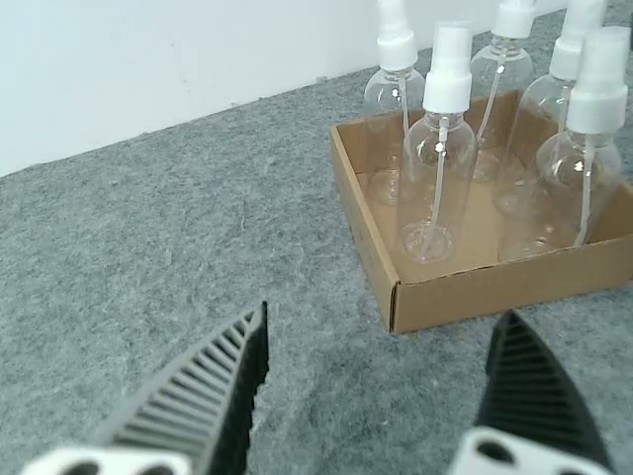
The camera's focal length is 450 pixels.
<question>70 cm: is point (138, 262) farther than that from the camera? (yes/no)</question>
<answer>No</answer>
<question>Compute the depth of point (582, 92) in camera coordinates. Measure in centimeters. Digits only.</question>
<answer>19.5</answer>
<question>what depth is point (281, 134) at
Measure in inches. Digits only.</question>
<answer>16.7</answer>
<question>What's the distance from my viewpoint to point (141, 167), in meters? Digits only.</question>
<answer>0.412</answer>
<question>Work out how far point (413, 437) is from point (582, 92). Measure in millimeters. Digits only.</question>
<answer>179</answer>
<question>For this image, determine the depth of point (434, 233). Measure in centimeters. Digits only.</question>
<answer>28.3</answer>
